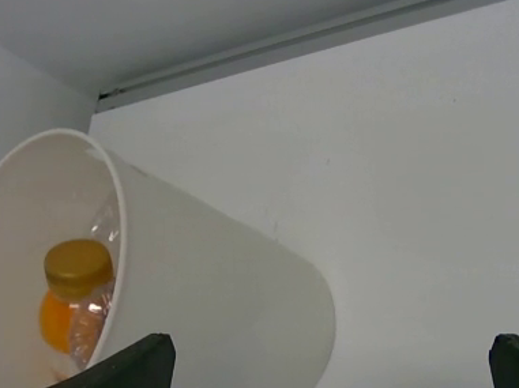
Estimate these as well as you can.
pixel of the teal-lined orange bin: No teal-lined orange bin visible
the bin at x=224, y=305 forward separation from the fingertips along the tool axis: 12.7 cm
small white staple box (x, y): Small white staple box not found
